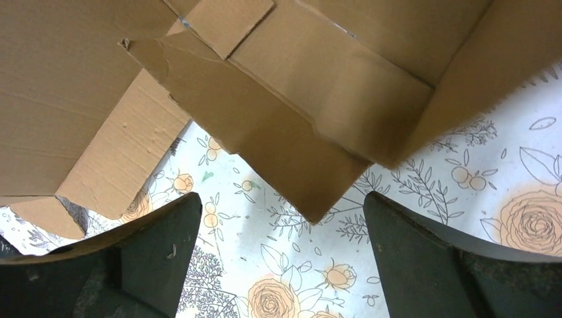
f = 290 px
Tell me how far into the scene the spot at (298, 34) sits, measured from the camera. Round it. About 8 inches
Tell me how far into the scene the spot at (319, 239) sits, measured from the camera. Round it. About 8 inches
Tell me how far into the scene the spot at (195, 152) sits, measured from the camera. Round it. About 9 inches
